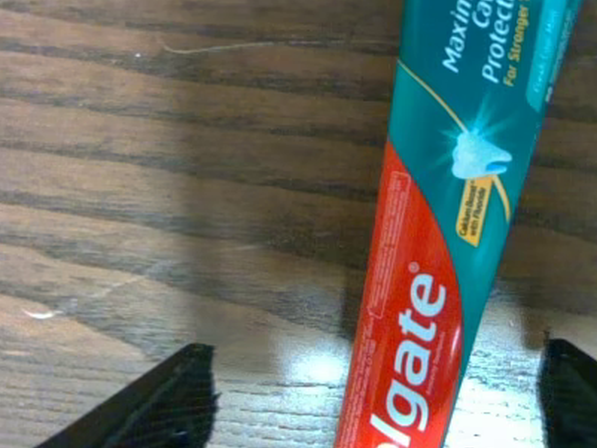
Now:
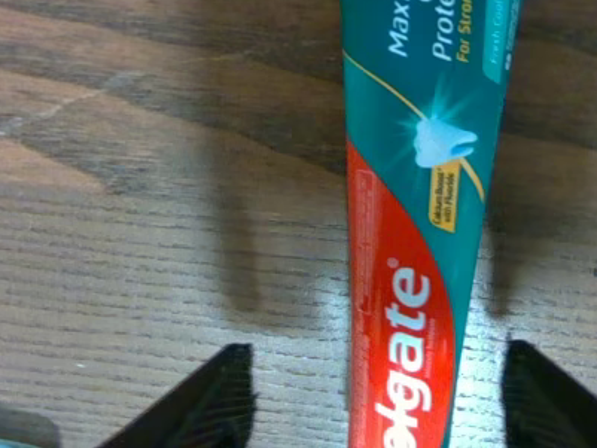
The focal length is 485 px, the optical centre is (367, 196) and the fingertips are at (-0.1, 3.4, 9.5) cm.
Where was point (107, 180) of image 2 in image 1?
[147, 350]
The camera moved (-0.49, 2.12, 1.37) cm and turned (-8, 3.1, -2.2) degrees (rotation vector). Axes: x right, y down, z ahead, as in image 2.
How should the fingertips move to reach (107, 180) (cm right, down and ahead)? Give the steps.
In image 1: (147, 350)
Lens distortion: small
With the camera's turn undone = (147, 350) rotated by (8, -3.1, 2.2) degrees = (118, 272)
Shift in y = 272 - 180 = 92 px
Pixels from centre = 272 - 196 = 76 px
Depth = (focal length × move down - pixels from centre × move ahead) / shift = (485 × 2.12 - 76 × 1.37) / 92 = (1028.2 - 104.12) / 92 = 924.08 / 92 = 10.0 cm
Right of the camera = (x - centre x) × depth / focal length = (107 - 367) × 10.0 / 485 = -5.4 cm
Down from the camera = (y - centre y) × depth / focal length = (180 - 196) × 10.0 / 485 = -0.3 cm
From the fingertips = (right, down, depth) - fingertips = (-5.4, -0.3, 10.0) - (-0.1, 3.4, 9.5) = (-5.3, -3.7, 0.5) cm
Between the fingers? no
